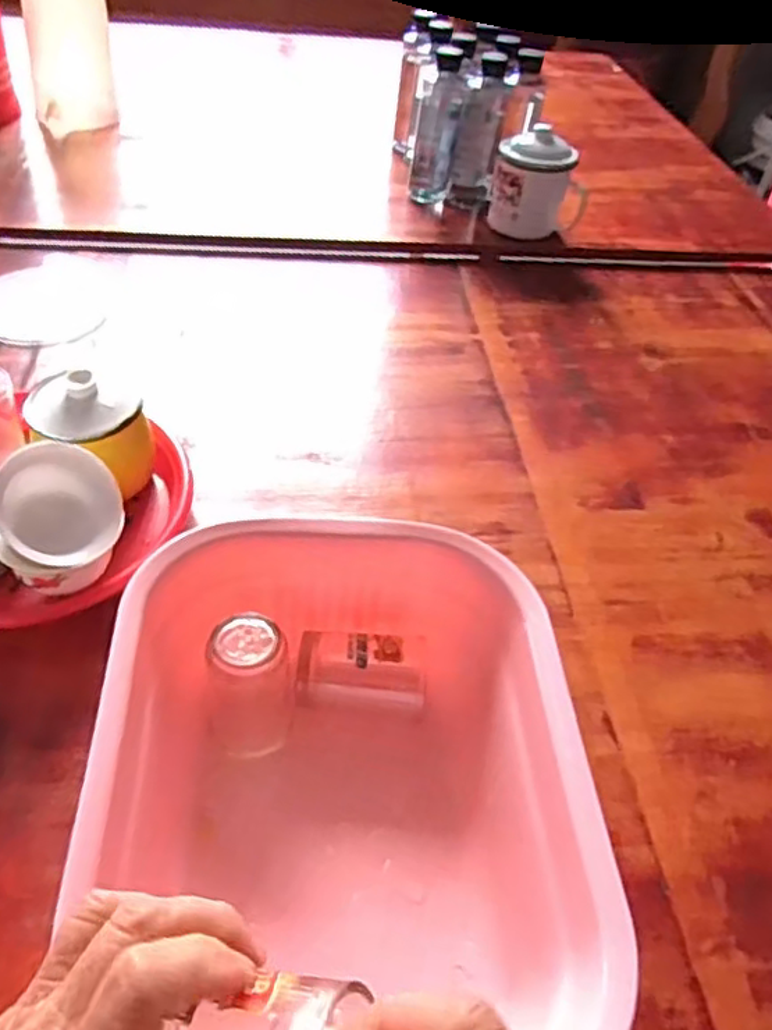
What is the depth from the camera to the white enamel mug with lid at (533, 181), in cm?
96.8
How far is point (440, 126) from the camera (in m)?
0.989
